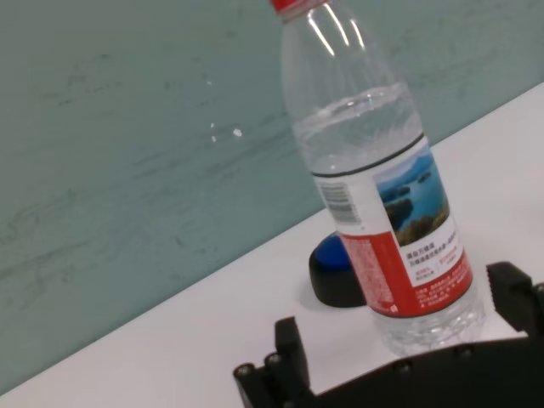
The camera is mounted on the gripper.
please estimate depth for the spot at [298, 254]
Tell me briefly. Approximately 0.507 meters.
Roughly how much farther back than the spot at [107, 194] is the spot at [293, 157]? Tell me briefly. Just about 0.075 meters.
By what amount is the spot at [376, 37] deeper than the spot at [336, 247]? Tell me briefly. 0.193 meters, approximately.
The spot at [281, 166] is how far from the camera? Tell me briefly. Looks like 0.567 meters.
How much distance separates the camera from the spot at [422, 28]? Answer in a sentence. The spot at [422, 28] sits about 0.613 meters away.
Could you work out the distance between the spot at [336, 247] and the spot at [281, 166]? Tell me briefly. Approximately 0.192 meters.
